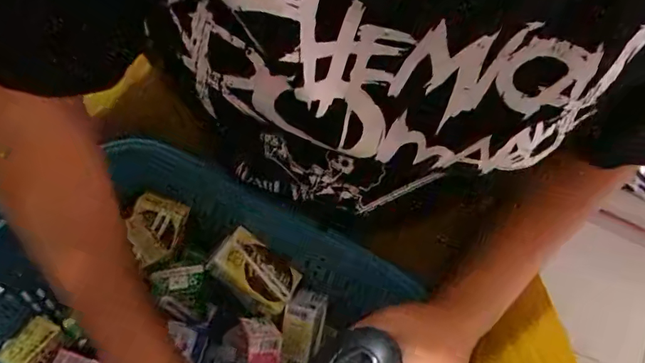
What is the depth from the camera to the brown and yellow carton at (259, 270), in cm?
46.2
